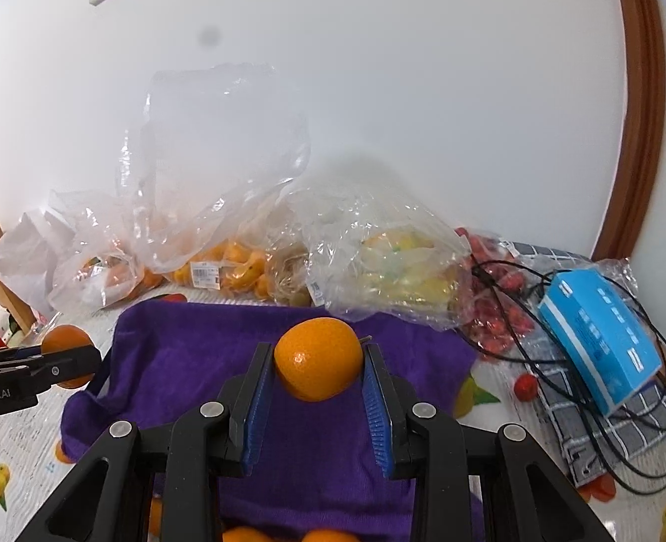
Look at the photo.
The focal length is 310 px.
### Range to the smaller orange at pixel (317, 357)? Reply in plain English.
About 10.2 cm.

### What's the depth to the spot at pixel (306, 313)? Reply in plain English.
It's 31.4 cm away.

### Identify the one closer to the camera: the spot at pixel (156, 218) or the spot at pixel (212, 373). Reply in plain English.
Looks like the spot at pixel (156, 218).

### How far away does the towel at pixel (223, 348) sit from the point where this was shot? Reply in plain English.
Approximately 31.3 cm.

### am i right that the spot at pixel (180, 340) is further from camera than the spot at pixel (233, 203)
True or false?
true

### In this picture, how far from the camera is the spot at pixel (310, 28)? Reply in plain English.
28.6 cm from the camera.

